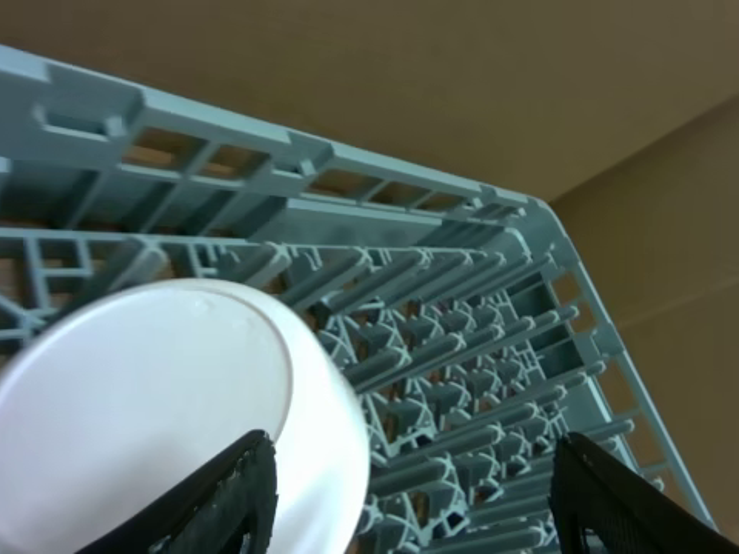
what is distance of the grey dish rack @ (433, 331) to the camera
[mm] Relative to the camera, the grey dish rack @ (433, 331) sits at a depth of 377 millimetres.
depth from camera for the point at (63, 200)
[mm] The range from the camera to the point at (63, 200) is 225 millimetres.
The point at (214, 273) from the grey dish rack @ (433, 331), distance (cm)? As the crow flies, the point at (214, 273) to the grey dish rack @ (433, 331) is 17.0 centimetres.
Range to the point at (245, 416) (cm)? Looking through the camera, the point at (245, 416) is about 15.2 centimetres away.
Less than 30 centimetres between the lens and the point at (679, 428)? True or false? false
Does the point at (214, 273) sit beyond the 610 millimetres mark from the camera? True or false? false
